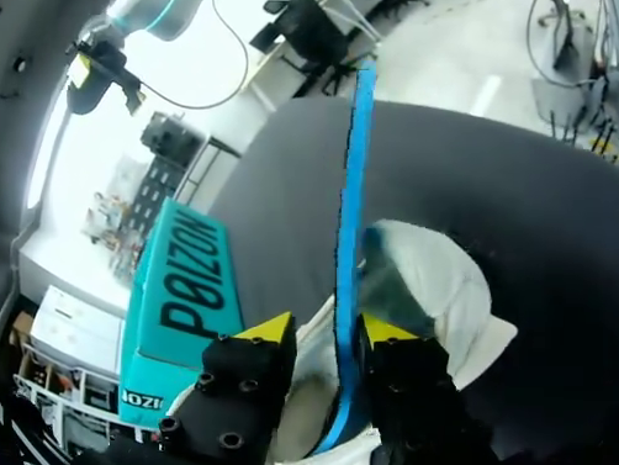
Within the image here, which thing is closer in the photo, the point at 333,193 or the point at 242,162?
the point at 333,193

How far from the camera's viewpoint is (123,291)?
280.8cm

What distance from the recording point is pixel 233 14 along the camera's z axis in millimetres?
1996

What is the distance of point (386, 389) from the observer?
70 mm

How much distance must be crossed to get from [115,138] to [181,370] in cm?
296.4

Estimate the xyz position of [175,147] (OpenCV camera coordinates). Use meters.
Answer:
(-1.323, -0.803, 2.211)

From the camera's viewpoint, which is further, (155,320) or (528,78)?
(528,78)

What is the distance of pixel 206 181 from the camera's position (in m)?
2.87

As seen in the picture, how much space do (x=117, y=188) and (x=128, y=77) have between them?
289.2 centimetres

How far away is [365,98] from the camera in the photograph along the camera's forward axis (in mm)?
98

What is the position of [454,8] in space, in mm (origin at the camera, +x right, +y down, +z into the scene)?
(1299, -2063, 1433)

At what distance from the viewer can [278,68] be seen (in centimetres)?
243.5

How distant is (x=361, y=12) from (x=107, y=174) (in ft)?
11.83

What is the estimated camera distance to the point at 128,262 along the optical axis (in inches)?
106.33

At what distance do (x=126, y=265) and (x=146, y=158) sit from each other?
1389 mm

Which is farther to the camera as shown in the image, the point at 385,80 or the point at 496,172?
the point at 385,80

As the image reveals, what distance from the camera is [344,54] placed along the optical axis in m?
1.82

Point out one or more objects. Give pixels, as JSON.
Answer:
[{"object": "blue insole", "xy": [356, 221]}]
